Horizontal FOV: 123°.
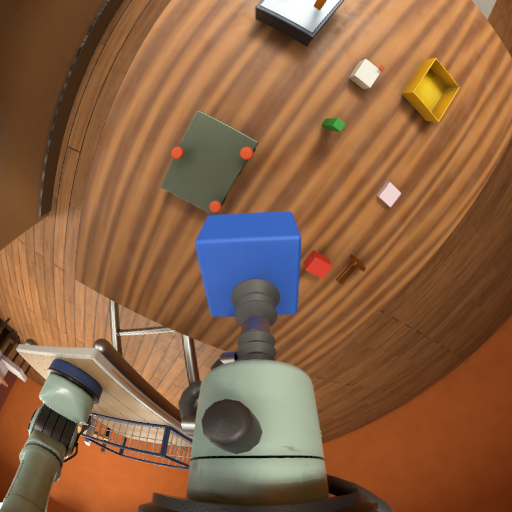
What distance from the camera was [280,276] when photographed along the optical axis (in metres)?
0.112

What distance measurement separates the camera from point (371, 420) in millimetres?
3207

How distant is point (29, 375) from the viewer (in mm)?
2978

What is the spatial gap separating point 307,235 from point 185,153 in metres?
0.303

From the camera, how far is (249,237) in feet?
0.339

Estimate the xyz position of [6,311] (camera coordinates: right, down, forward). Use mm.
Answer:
(-3348, 745, 1862)

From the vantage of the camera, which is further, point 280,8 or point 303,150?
point 303,150

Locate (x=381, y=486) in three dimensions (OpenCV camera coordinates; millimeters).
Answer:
(2078, 3817, 2200)

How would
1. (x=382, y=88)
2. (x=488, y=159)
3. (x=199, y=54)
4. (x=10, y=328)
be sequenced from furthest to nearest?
(x=10, y=328), (x=488, y=159), (x=382, y=88), (x=199, y=54)

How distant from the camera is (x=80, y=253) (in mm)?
536

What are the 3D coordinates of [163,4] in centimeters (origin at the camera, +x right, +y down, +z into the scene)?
(-46.2, -125.7, 64.0)

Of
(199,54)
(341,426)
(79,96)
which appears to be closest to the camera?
(199,54)

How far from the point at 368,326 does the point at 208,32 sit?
204.4 centimetres

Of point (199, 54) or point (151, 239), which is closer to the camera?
point (199, 54)

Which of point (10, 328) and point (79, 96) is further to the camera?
point (10, 328)

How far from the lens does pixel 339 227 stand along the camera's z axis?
0.501 metres

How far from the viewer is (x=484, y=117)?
12.82 inches

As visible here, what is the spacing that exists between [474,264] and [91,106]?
299.2cm

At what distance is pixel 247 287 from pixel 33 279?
8.349ft

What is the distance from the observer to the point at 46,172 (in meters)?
0.980

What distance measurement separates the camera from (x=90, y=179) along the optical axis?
0.433 m

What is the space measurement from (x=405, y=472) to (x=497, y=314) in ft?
9.035

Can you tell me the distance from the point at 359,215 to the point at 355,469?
491.4 cm
